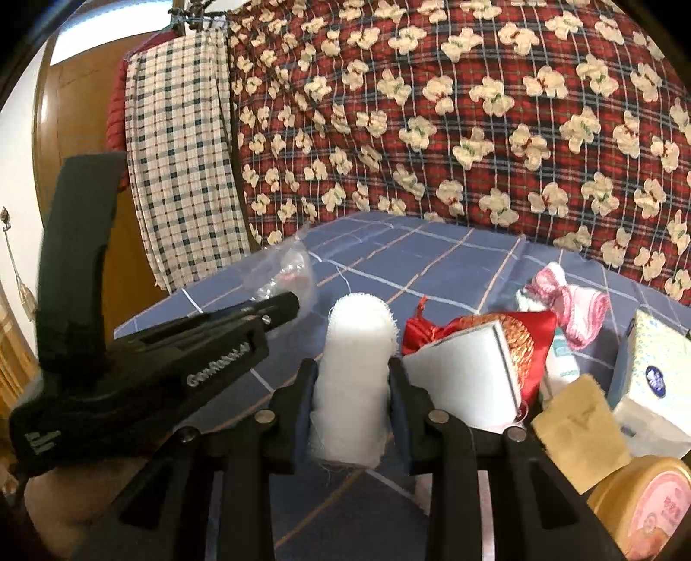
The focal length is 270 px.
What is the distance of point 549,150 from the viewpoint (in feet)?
0.92

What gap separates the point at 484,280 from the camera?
0.29m

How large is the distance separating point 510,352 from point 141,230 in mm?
1005

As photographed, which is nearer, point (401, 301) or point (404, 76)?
point (401, 301)

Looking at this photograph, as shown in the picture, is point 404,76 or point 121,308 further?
point 121,308

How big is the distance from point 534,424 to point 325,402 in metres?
0.11

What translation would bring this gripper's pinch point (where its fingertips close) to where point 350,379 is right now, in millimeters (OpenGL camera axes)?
(0, 5, 30)

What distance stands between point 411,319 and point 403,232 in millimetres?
292

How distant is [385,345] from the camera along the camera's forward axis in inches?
4.45

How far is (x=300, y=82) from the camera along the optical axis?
0.48 m

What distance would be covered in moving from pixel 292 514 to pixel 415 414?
10.2cm

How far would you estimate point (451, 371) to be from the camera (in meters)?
0.13

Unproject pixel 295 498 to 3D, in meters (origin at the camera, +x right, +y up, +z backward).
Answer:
(-0.031, -0.115, -0.118)

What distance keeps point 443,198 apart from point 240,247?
0.71 meters

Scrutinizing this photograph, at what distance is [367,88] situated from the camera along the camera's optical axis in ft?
1.36

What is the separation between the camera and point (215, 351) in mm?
82

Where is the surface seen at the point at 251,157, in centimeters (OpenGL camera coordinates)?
(-31.8, 45.9, -74.5)

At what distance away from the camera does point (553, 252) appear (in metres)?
0.34

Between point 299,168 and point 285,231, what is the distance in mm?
219

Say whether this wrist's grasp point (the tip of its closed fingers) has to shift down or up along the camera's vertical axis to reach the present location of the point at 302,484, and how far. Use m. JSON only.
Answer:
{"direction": "down", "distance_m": 0.073}

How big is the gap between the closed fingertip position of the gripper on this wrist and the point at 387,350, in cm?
2.6

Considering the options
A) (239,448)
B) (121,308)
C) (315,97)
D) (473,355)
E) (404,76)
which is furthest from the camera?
(121,308)

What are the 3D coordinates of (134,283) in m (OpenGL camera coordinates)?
(-0.775, 0.051, -0.732)

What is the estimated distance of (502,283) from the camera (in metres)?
0.28

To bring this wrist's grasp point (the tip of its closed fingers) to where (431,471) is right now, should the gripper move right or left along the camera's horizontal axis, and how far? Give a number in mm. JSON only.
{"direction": "right", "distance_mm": 24}

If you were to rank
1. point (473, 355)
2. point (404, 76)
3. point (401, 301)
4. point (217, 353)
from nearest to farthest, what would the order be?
1. point (217, 353)
2. point (473, 355)
3. point (401, 301)
4. point (404, 76)

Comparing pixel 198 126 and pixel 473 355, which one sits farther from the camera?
pixel 198 126
